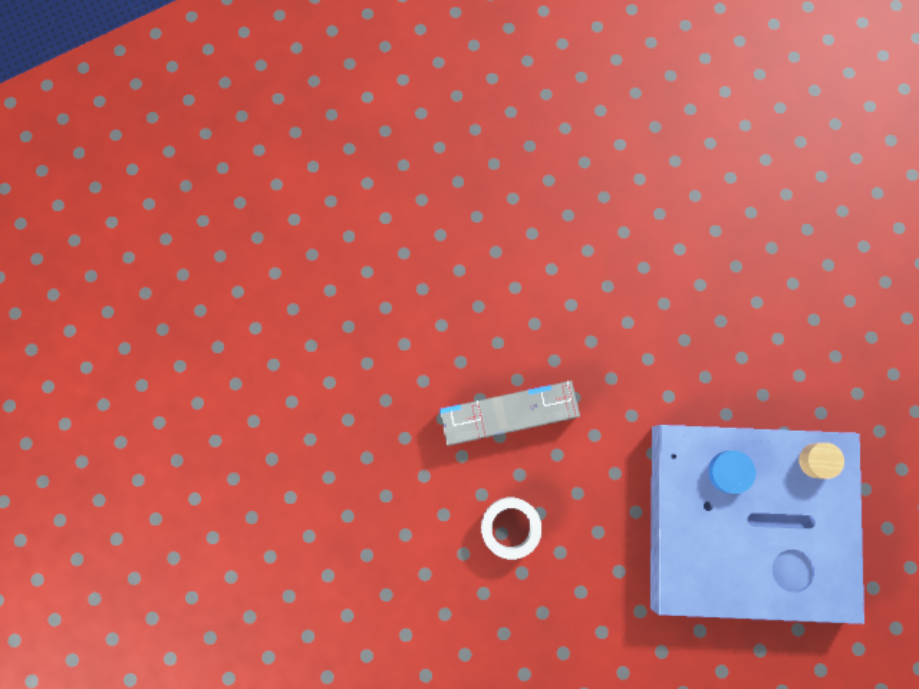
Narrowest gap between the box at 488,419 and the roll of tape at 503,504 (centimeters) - 5.1 centimeters
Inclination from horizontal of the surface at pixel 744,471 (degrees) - 0 deg
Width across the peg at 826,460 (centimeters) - 2.7 centimeters
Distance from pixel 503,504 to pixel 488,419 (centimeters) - 6.8 centimeters
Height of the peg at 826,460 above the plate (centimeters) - 1.8 centimeters
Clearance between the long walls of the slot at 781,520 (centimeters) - 1.1 centimeters
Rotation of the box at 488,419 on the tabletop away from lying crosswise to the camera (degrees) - 12 deg
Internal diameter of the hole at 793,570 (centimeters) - 3.2 centimeters
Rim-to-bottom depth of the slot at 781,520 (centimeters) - 0.8 centimeters
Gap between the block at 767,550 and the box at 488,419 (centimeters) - 6.2 centimeters
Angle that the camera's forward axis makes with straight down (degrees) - 8 deg
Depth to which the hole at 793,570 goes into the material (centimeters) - 0.4 centimeters
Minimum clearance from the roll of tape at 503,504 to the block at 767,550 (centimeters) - 9.0 centimeters
